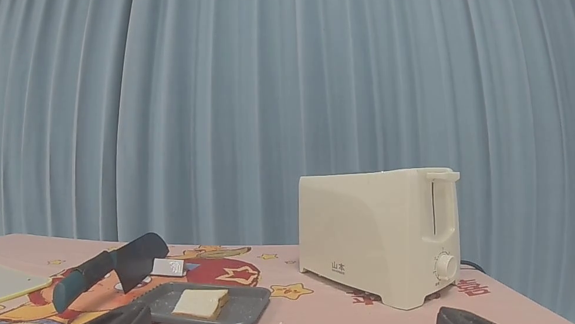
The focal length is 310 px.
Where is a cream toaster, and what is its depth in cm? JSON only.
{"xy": [384, 234], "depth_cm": 34.4}
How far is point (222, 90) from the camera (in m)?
1.253
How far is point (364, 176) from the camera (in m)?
0.377
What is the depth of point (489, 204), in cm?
115.7
